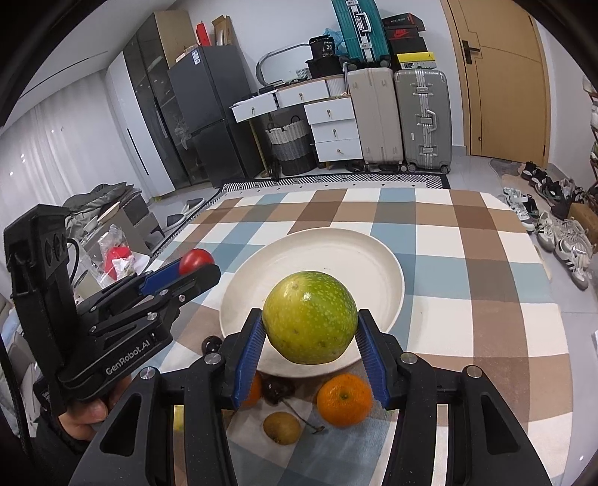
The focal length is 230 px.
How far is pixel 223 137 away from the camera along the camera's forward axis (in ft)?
5.780

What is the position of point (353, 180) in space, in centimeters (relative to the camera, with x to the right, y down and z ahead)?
(30.5, -55.7, 153.9)

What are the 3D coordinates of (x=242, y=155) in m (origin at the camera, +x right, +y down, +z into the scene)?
(-0.619, -0.942, 1.877)

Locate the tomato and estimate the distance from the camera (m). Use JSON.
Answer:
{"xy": [195, 259], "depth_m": 0.173}

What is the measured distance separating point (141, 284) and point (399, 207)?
0.360 m

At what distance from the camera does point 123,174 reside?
2344mm

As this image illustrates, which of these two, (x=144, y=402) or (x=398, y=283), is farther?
(x=398, y=283)

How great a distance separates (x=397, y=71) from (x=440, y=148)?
0.593 m

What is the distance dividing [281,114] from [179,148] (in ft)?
4.377

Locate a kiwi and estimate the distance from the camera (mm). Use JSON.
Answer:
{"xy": [281, 427], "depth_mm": 135}

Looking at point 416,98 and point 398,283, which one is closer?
point 398,283

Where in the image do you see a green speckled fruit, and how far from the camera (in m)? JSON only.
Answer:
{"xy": [309, 317], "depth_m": 0.099}

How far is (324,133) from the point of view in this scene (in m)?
1.526

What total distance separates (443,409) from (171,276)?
0.257 meters

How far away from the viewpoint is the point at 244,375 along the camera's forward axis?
0.075 meters

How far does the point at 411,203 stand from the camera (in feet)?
1.130

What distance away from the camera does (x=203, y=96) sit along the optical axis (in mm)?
1484

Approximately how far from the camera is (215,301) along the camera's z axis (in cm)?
29.5

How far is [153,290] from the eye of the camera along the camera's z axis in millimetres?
166

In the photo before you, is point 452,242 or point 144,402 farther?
point 452,242
